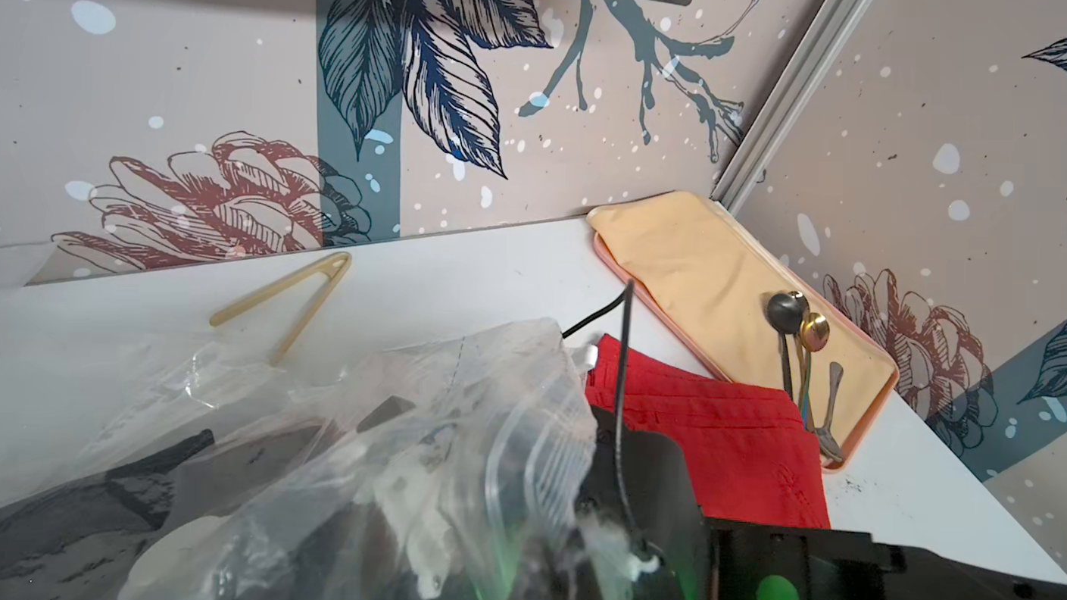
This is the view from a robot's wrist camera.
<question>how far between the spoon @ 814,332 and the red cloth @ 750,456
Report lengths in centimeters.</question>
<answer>25.0 centimeters.</answer>
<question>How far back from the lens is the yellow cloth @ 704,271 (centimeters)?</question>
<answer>71.2 centimeters.</answer>
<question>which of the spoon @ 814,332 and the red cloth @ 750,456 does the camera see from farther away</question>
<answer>The spoon.</answer>
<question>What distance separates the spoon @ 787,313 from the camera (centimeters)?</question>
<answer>67.3 centimeters.</answer>
